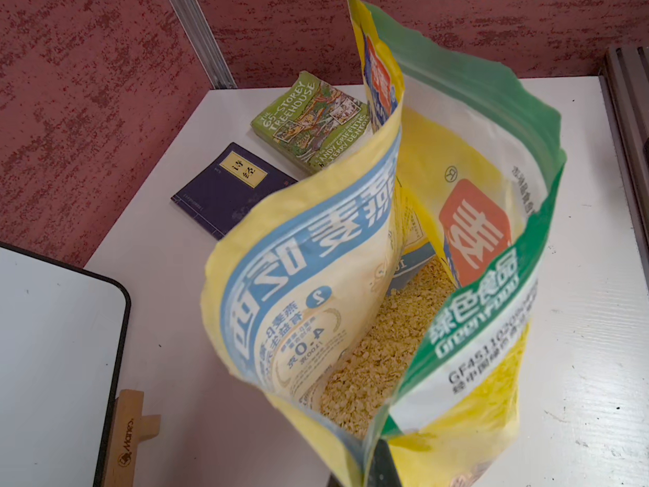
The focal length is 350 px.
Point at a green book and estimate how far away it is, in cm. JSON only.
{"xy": [316, 120], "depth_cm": 55.1}
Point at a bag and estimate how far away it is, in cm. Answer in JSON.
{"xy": [278, 310], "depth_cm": 12.4}
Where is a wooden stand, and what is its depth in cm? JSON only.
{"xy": [134, 428], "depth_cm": 31.5}
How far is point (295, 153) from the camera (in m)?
0.525
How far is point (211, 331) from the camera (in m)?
0.100
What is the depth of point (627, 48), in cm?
56.4
